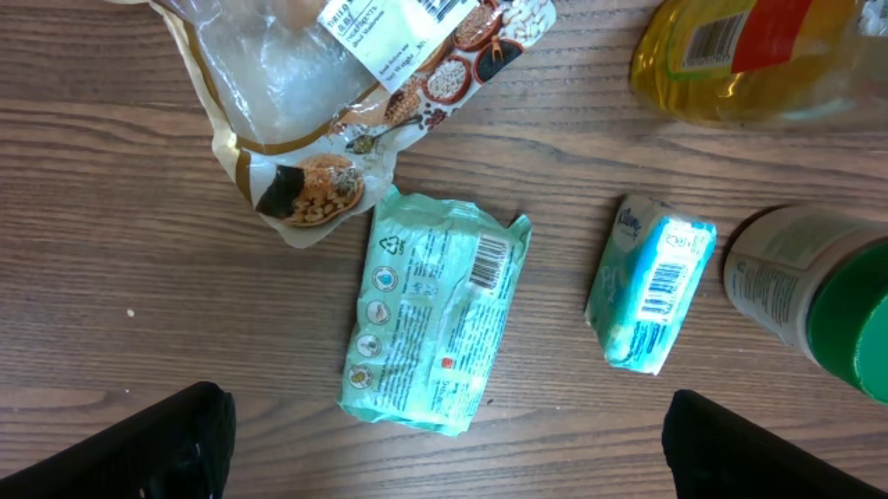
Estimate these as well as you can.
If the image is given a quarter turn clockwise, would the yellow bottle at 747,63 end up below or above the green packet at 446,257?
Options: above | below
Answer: below
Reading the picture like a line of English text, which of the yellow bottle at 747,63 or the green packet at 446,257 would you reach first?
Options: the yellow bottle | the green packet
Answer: the green packet
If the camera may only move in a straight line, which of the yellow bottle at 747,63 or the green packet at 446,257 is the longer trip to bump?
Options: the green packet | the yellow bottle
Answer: the green packet
